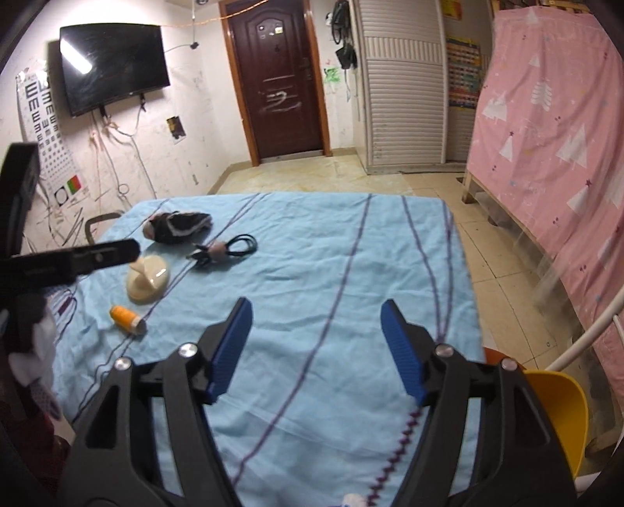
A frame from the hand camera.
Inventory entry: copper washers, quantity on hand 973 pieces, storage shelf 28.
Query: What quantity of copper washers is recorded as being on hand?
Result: 973 pieces
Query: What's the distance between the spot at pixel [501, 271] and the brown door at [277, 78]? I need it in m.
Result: My estimate is 2.59 metres.
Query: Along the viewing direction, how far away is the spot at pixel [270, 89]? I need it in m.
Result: Roughly 2.11 metres.
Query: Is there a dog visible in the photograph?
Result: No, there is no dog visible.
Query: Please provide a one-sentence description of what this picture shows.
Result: An open gripper with blue pads faces a surface covered in light blue cloth with several small objects on it, in a room with a wall-mounted screen, a closed door and a pink patterned cloth.
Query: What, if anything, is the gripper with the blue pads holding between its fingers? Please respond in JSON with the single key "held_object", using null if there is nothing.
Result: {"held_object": null}
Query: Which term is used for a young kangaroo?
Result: A joey
